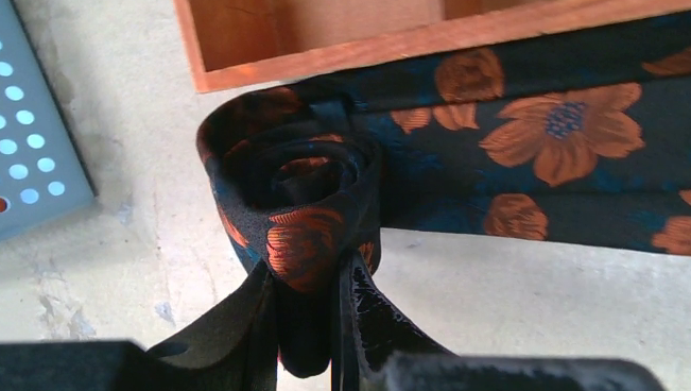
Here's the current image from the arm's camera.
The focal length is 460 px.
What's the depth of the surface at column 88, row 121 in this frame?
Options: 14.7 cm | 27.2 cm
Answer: 27.2 cm
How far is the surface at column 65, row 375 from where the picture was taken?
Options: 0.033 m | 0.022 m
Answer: 0.033 m
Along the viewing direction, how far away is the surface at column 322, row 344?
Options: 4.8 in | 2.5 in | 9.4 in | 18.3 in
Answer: 4.8 in
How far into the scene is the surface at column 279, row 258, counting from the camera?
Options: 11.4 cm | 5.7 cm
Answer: 11.4 cm
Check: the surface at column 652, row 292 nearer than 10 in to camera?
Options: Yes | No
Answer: Yes
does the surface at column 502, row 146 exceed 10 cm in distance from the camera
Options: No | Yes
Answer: Yes
